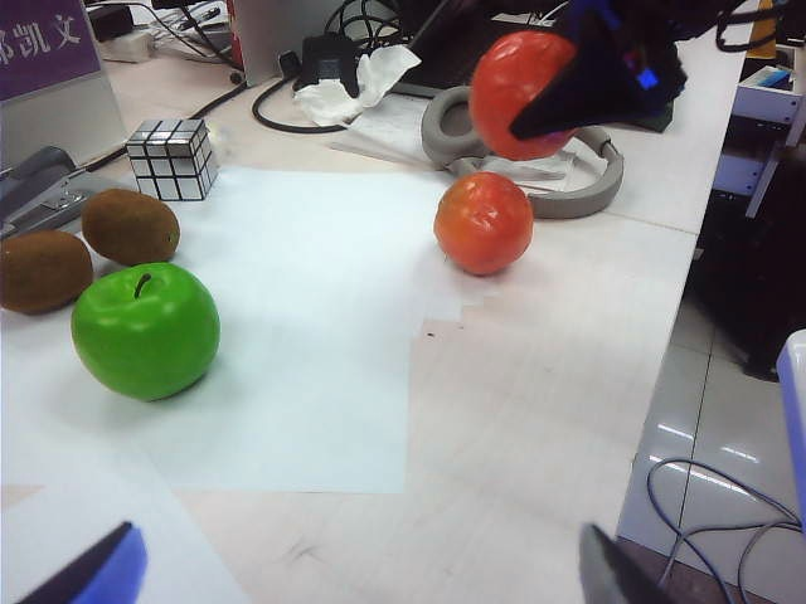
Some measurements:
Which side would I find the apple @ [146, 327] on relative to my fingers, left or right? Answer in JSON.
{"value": "left"}
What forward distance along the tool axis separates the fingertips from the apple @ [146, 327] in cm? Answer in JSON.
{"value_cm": 20.6}
